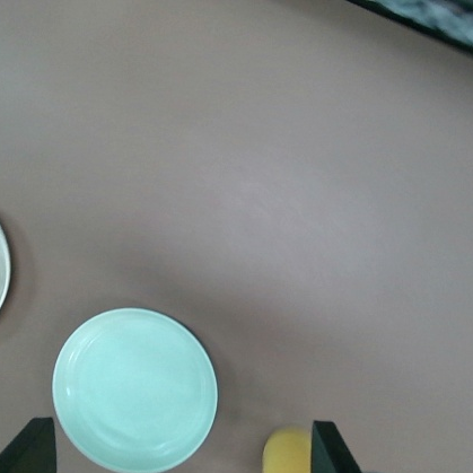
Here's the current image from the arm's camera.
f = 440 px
Let me know whether the mint-green plate at pixel [134, 378] exceeds 30 centimetres in width. (yes/no)

No.

Give me the range from the camera to the mint-green plate at pixel [134, 378]. Answer in centimetres.

52.5

